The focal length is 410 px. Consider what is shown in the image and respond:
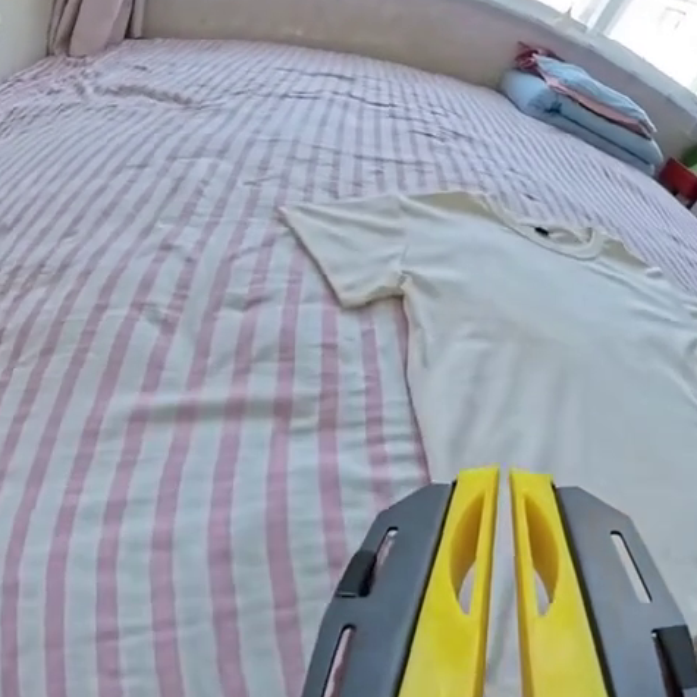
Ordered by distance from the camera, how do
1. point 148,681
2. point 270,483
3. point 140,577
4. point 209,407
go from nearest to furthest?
point 148,681, point 140,577, point 270,483, point 209,407

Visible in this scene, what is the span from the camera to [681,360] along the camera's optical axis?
20.13 inches

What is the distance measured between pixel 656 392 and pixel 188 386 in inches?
21.24

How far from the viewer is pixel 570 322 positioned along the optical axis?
1.652 feet

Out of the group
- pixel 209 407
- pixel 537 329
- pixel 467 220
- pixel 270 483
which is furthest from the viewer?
pixel 467 220

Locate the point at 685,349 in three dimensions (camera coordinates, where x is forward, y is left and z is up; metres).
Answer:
(0.532, -0.534, 0.033)

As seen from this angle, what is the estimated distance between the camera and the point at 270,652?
8.41 inches

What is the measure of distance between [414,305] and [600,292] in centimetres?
34.6

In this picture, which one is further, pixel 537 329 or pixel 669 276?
pixel 669 276

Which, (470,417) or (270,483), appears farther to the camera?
(470,417)

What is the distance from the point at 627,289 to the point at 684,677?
0.75 m

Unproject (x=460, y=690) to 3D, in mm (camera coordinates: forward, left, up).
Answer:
(50, -15, -55)

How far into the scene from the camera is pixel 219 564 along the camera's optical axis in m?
0.25

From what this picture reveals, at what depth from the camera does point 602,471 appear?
33.3 cm

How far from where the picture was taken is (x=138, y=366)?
0.37 metres

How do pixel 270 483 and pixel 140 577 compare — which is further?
pixel 270 483

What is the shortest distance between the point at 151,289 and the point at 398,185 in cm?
45.2

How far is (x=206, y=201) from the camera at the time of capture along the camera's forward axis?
58.9 cm

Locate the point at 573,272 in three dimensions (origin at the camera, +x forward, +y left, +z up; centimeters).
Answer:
(61.1, -34.6, 14.1)

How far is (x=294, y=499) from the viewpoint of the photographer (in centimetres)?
29.3

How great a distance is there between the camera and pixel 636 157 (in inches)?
60.10

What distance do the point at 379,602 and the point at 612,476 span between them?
1.195 feet

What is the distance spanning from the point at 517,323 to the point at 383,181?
1.276ft
